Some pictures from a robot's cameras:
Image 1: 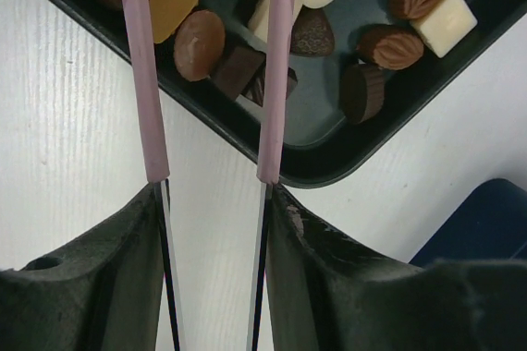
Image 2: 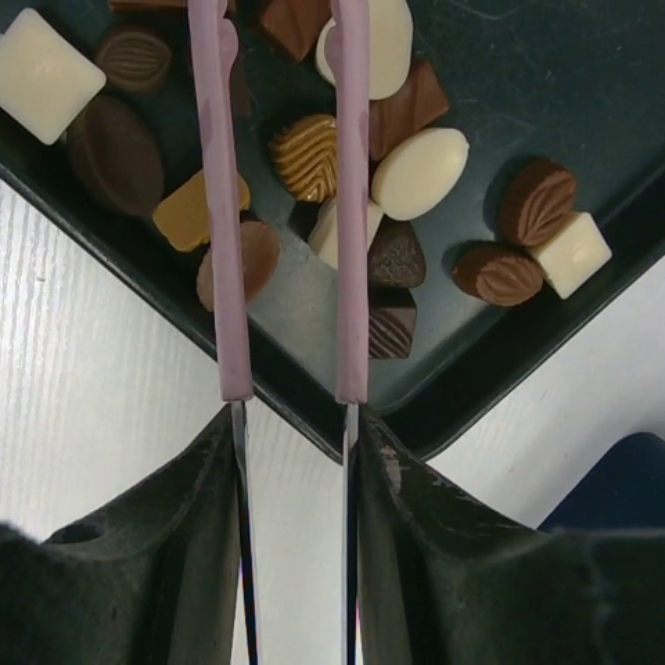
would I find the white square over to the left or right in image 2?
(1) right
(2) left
(2)
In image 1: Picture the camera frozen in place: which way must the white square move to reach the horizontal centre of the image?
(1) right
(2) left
(2)
